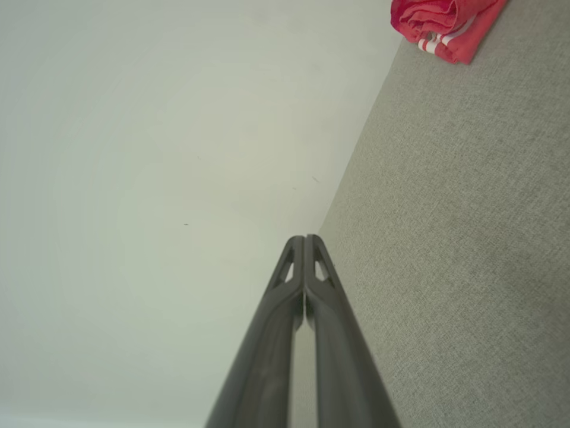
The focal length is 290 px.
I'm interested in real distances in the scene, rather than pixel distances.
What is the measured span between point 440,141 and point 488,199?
8.2 centimetres

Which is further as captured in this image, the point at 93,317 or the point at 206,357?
the point at 206,357

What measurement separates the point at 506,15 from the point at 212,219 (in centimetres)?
58.6

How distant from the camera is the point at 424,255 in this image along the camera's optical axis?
0.211m

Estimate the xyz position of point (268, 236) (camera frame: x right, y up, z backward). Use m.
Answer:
(-0.039, -0.053, -0.680)

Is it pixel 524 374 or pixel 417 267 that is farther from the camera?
pixel 417 267

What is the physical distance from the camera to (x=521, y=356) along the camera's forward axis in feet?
0.412

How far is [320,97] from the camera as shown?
1.818 feet

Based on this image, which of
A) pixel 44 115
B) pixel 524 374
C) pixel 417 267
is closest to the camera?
pixel 524 374

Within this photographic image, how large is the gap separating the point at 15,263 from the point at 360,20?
0.816m

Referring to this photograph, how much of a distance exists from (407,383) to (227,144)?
52.0 cm

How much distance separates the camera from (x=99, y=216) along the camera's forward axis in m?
0.618

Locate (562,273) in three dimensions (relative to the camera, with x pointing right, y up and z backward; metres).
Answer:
(0.129, -0.027, -0.119)

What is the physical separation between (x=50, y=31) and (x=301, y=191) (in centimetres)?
48.4

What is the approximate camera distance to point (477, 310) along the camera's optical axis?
0.511ft

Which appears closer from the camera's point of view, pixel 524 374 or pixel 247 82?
pixel 524 374

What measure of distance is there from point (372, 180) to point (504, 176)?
0.192m

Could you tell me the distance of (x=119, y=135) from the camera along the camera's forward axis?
1.843 ft

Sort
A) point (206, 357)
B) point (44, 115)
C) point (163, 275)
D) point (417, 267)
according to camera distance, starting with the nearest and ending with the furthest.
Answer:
1. point (417, 267)
2. point (44, 115)
3. point (163, 275)
4. point (206, 357)

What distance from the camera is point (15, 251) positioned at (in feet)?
2.034

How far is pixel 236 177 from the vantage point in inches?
24.56

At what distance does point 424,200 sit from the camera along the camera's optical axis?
23.3cm

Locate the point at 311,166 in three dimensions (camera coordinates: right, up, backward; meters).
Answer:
(0.054, 0.097, -0.608)
